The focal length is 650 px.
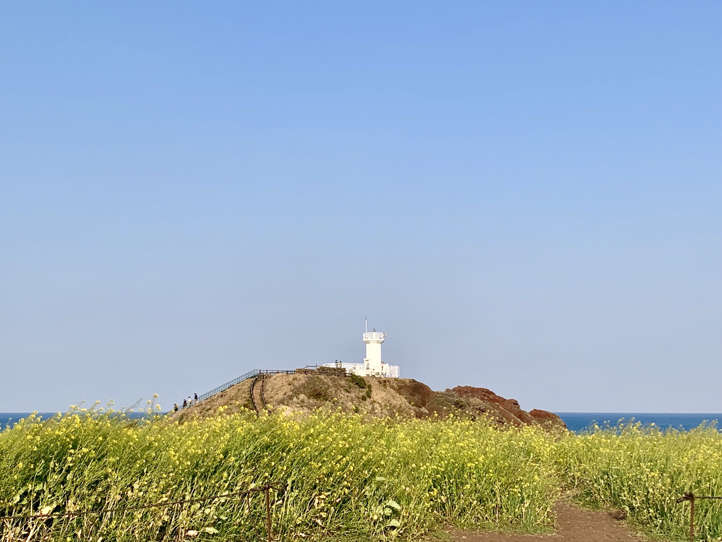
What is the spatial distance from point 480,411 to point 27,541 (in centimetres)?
4106

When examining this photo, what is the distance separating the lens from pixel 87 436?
9.85m

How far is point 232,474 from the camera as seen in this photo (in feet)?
33.9

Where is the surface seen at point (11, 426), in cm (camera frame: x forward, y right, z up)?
(1034, -554, -246)

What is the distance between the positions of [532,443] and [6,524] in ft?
36.4

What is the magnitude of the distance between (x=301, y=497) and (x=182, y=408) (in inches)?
1714

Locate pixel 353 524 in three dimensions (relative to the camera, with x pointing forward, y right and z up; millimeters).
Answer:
(10859, -128, -4221)

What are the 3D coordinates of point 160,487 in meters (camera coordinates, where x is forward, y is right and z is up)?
(9.45, -2.91, -3.14)

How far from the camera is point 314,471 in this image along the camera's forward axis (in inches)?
431

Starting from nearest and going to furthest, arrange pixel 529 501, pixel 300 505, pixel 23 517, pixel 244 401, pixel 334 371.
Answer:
pixel 23 517 → pixel 300 505 → pixel 529 501 → pixel 244 401 → pixel 334 371

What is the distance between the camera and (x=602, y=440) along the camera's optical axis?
16.3m

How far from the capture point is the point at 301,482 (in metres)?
10.9

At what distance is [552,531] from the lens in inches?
484

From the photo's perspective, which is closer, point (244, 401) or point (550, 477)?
point (550, 477)

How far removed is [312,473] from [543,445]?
24.8 ft

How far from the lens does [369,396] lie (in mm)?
50344

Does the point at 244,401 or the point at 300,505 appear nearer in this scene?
the point at 300,505

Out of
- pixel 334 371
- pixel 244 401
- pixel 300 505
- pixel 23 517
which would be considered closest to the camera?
pixel 23 517

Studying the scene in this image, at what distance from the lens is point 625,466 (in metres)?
14.1

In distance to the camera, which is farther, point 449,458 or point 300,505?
point 449,458

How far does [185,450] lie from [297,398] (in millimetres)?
36217

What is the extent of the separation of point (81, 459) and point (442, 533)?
6137 mm

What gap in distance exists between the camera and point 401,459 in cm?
1230
